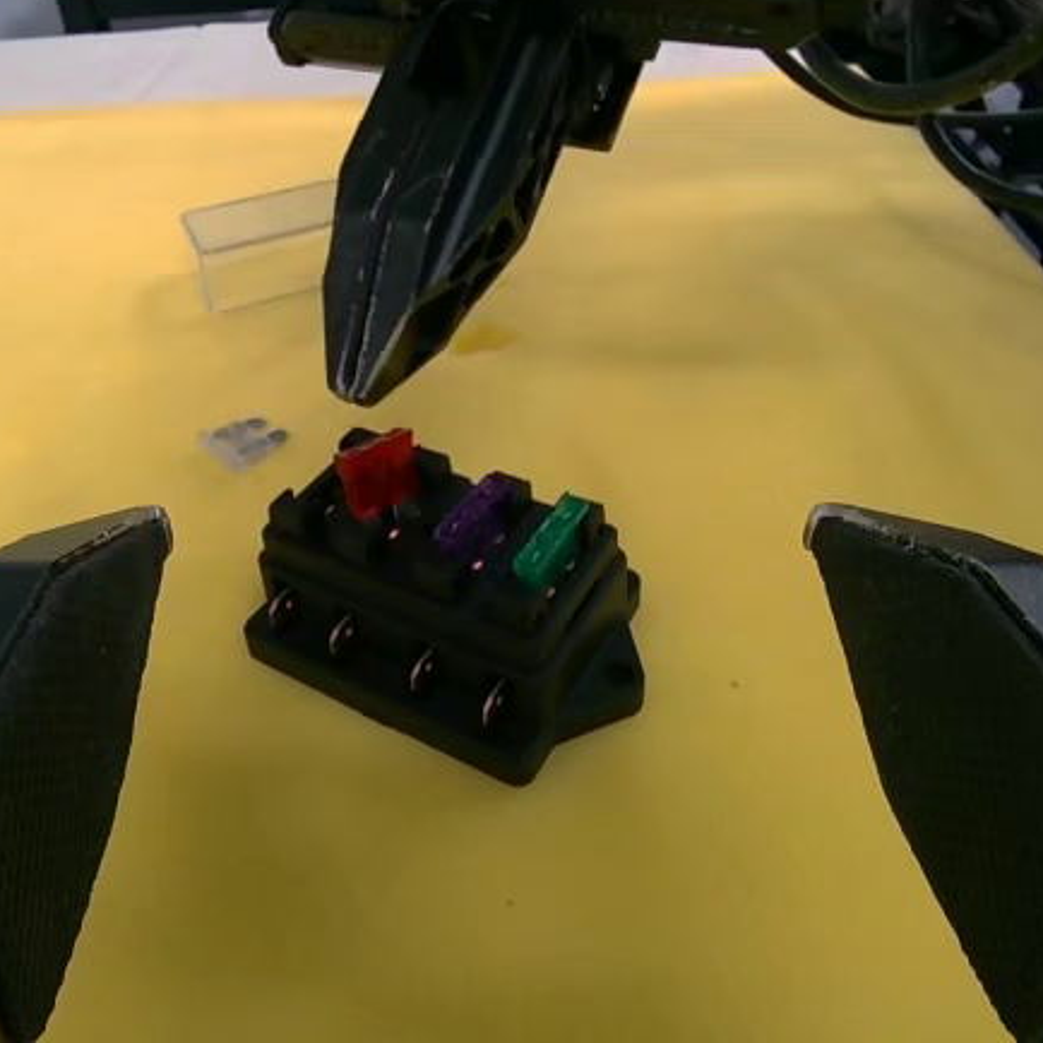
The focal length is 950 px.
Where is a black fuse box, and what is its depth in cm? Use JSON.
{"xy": [493, 669], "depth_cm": 16.6}
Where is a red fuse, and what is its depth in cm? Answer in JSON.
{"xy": [378, 472], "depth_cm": 17.8}
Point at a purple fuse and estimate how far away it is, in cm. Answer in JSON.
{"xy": [474, 525], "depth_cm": 17.1}
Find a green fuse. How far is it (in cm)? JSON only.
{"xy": [549, 551], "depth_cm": 16.2}
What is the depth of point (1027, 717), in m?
0.07
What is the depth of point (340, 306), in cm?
15.7
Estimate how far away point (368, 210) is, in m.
0.16
